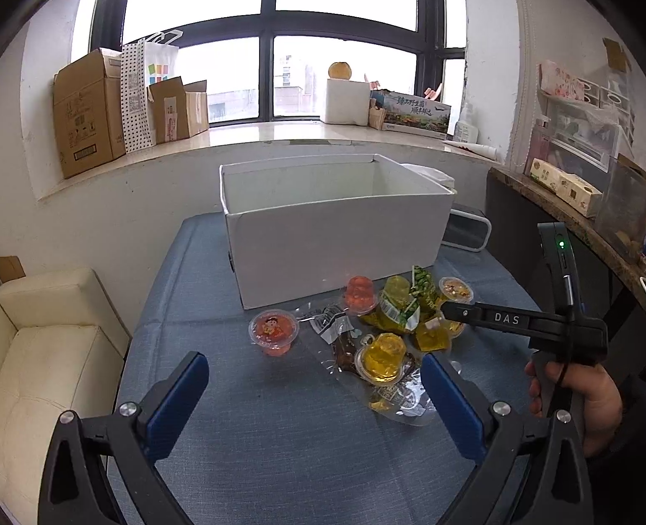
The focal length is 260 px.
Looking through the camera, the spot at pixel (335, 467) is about 6in away.
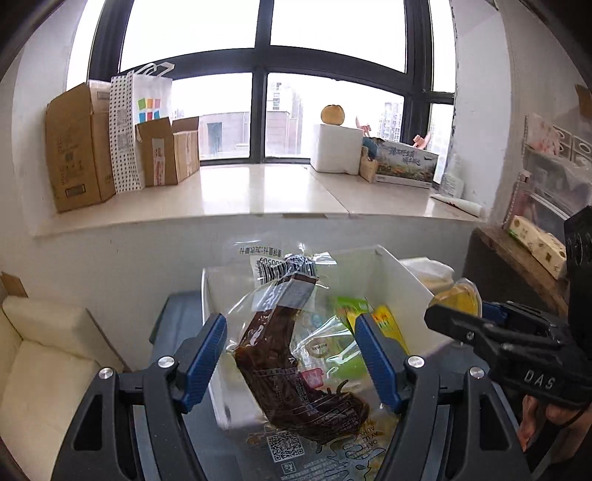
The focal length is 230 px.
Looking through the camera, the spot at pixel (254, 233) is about 18in away.
